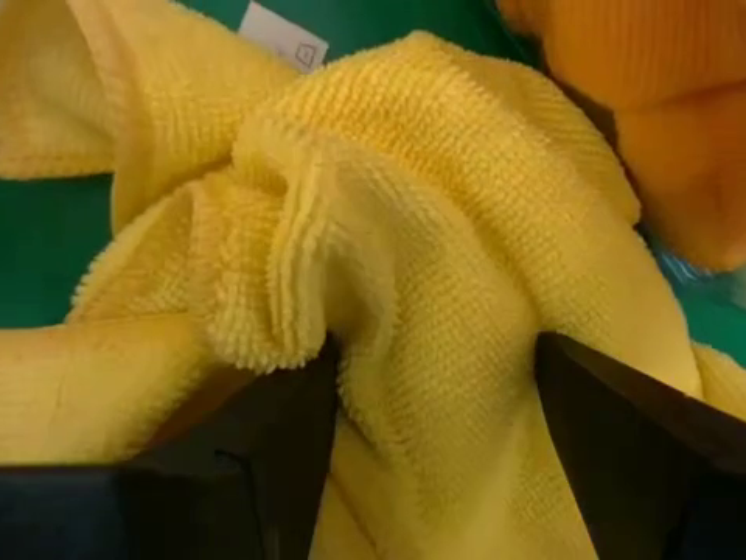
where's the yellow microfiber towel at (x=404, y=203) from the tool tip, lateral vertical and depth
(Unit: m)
0.008 meters left / 0.037 meters up / 0.008 meters back.
